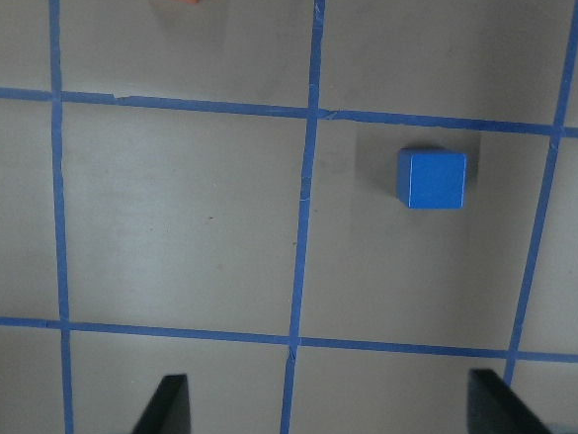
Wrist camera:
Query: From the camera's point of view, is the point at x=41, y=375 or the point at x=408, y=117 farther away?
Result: point at x=41, y=375
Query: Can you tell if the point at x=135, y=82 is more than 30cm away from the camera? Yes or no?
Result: Yes.
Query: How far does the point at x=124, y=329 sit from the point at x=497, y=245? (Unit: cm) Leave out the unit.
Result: 40.2
